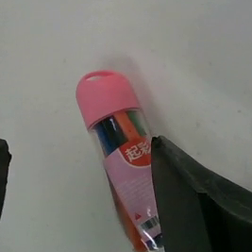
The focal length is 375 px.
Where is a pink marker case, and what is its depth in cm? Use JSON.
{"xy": [121, 175], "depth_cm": 24.7}
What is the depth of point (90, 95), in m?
0.273
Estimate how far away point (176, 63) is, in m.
0.276
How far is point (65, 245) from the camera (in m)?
0.323
